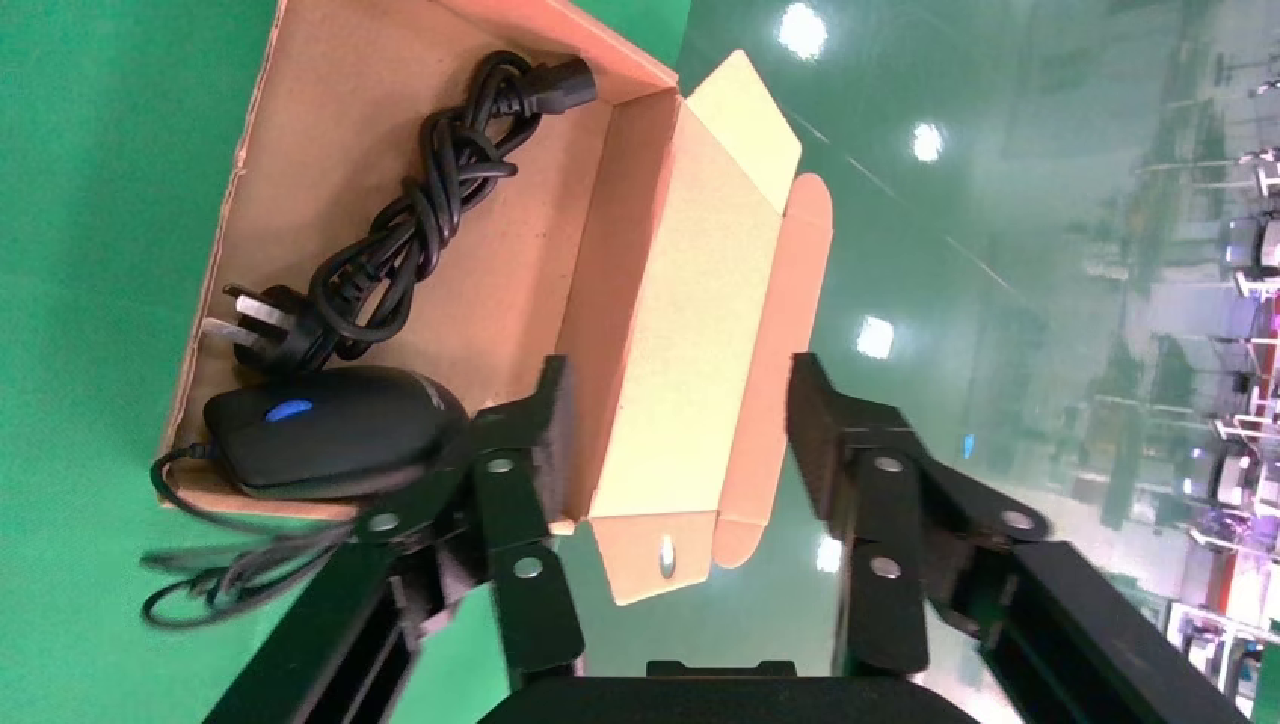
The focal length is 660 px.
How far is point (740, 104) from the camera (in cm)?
40.1
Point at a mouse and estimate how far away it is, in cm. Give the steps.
Position in the image: (331, 433)
Opposite edges: (329, 370), (347, 497)
Size in pixels = sqrt((347 - 329)^2 + (497 - 370)^2) = 128 px
True size: about 5.1 cm
Distance from the camera = focal length * true size / size in pixels = 660 * 5.1 / 128 = 26.3 cm
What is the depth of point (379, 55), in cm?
29.2
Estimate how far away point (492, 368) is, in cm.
34.5
